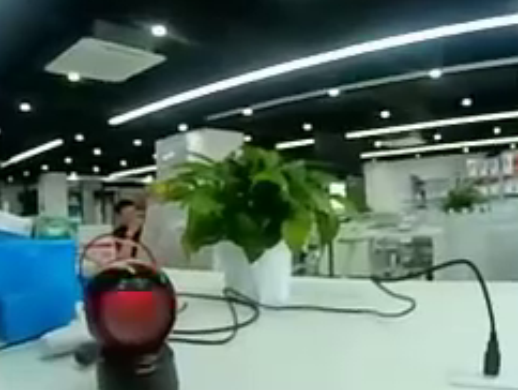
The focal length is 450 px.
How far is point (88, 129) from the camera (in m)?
5.125
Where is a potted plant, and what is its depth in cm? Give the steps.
Position in the image: (257, 204)
Opposite edges: (188, 163), (299, 248)
Apparent size = sqrt((299 - 188)**2 + (248 - 163)**2) = 140 px
Actual size ~ 27.7 cm
Depth = focal length * actual size / apparent size = 450 * 27.7 / 140 = 89.0 cm
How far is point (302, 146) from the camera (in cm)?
524.2
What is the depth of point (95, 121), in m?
5.098
